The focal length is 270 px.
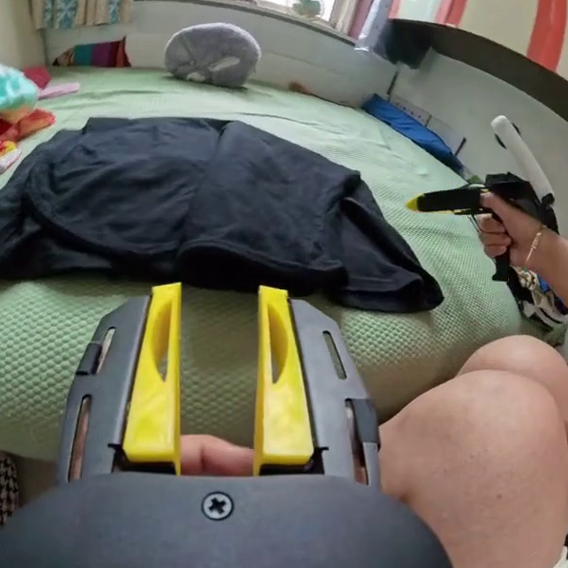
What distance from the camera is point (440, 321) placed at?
1.231 feet

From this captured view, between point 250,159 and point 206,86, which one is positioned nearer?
point 250,159

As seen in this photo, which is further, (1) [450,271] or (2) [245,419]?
(1) [450,271]

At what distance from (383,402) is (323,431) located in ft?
1.011

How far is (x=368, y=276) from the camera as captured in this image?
361 mm

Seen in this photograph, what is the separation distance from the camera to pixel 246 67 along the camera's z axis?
1.060m

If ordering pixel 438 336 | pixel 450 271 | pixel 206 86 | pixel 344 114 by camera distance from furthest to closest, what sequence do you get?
pixel 344 114 > pixel 206 86 > pixel 450 271 > pixel 438 336

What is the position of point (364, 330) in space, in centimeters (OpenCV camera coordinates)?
(9.8, 5.3, 31.4)

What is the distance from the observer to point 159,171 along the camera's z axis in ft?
1.100

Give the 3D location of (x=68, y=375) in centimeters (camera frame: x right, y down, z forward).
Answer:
(-18.0, 7.7, 16.8)

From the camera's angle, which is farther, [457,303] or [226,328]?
[457,303]

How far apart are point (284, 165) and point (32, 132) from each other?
1.913 feet

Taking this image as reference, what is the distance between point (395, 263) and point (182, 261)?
0.998 feet

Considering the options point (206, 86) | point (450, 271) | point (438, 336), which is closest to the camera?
point (438, 336)

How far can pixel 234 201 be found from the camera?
306 millimetres

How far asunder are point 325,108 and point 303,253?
4.437ft

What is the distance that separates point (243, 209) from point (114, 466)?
286mm

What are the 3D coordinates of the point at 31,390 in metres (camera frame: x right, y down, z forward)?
(-0.212, 0.091, 0.148)

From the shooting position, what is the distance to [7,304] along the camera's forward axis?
16.7cm

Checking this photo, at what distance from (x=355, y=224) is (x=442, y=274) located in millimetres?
186

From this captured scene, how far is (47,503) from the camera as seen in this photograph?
2.9 centimetres

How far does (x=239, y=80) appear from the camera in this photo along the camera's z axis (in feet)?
3.633

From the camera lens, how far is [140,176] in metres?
0.312
